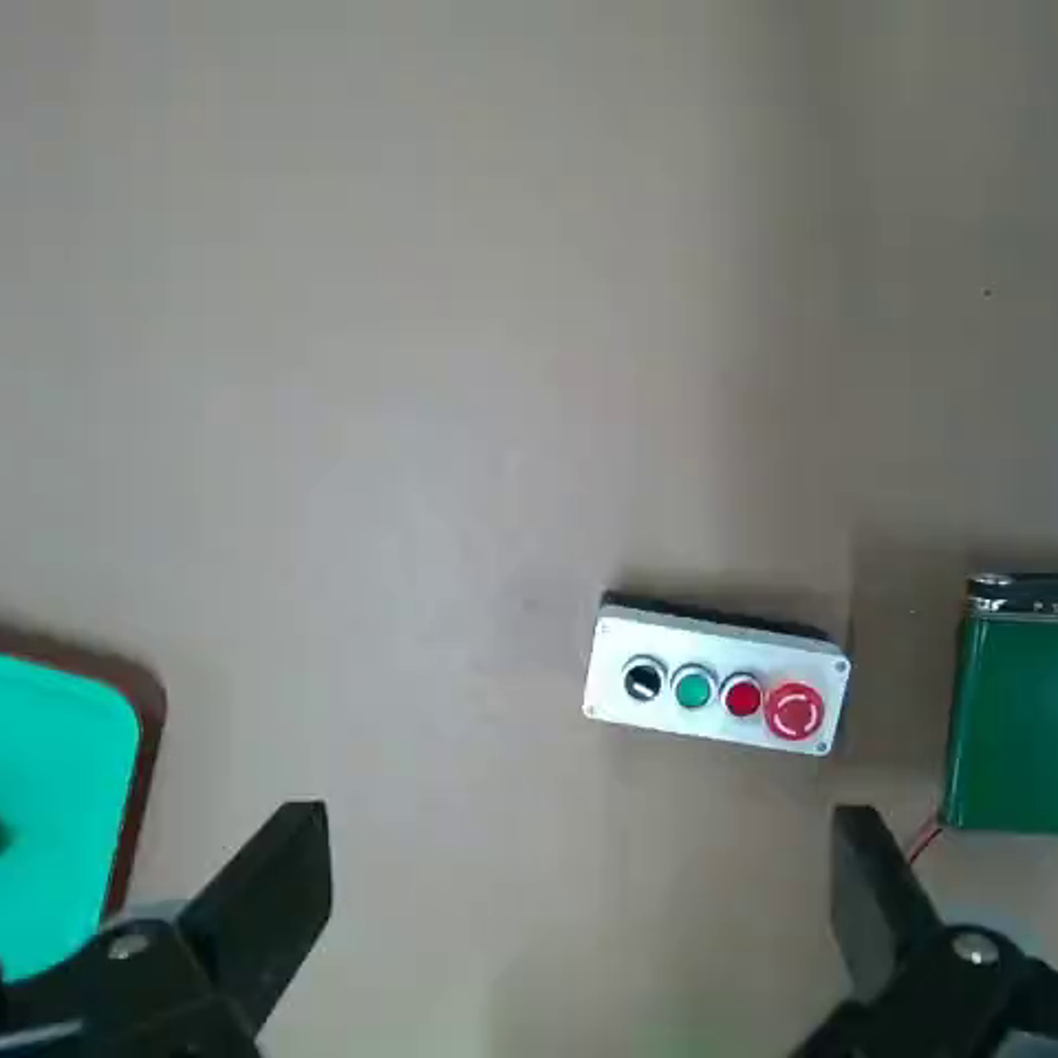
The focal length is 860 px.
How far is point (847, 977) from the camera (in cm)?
68.1
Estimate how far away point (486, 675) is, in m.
0.632
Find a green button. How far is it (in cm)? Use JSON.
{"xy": [695, 688], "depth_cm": 55.6}
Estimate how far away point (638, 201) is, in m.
0.573
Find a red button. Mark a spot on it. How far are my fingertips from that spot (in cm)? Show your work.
Where the fingertips would meet: at (586, 818), depth ≈ 15.6 cm
Red button: at (792, 706), depth ≈ 55.0 cm
Ahead = object depth − fingertip depth = 55.0 − 15.6 = 39.4 cm
Right of the fingertips ≈ 11.1 cm
Down from the fingertips ≈ 5.6 cm
Total distance = √(ahead² + right² + down²) = √(39.4² + 11.1² + 5.6²) = 41.3 cm
